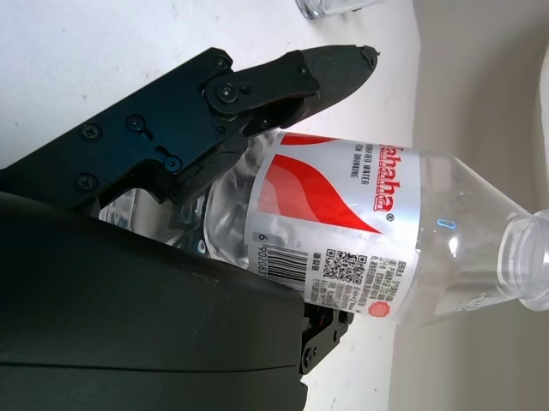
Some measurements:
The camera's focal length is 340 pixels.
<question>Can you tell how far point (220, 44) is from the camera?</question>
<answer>~22.1 centimeters</answer>
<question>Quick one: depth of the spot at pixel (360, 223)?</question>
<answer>~9.1 centimeters</answer>
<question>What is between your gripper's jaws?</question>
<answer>A clear plastic bottle</answer>
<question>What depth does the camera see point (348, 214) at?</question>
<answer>~9.2 centimeters</answer>
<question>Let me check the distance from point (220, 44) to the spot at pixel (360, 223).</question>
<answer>~18.2 centimeters</answer>
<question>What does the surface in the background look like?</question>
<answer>Plain and white</answer>
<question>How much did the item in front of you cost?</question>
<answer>I can't tell its price from the photo.</answer>
